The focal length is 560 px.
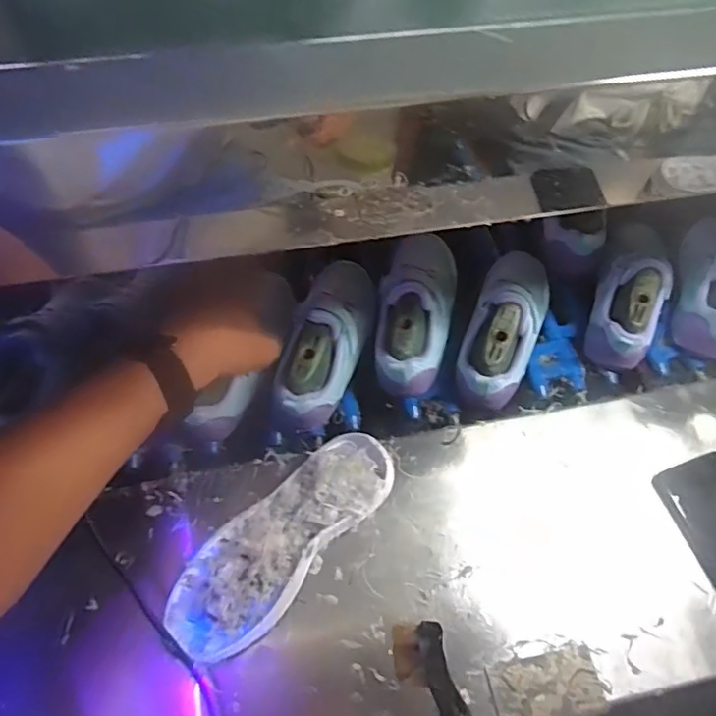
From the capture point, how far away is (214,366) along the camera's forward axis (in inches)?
15.94

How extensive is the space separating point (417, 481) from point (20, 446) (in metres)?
0.314

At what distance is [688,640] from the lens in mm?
452

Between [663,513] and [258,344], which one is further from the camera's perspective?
[663,513]

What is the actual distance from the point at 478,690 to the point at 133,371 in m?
0.348

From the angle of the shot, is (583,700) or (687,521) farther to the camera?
(687,521)

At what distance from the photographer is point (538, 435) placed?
0.529m

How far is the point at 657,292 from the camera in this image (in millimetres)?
558

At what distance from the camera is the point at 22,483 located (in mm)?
317

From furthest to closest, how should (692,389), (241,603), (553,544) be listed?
(692,389) → (553,544) → (241,603)

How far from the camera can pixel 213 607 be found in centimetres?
40.6

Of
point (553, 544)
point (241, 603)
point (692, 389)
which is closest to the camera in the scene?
point (241, 603)

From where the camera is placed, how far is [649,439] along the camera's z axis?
52.9 cm

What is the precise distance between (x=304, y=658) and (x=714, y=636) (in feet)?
1.085

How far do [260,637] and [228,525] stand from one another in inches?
3.51

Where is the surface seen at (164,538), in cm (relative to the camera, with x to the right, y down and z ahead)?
(-16.2, 15.2, 46.2)

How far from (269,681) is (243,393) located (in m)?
0.242

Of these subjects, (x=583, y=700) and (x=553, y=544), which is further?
(x=553, y=544)

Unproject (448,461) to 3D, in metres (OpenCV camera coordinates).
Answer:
(0.082, 0.094, 0.511)

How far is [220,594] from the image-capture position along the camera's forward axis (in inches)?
16.10

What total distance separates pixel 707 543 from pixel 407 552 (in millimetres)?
260

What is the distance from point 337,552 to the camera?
0.463 metres

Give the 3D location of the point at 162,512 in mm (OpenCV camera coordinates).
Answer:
(-168, 132, 473)
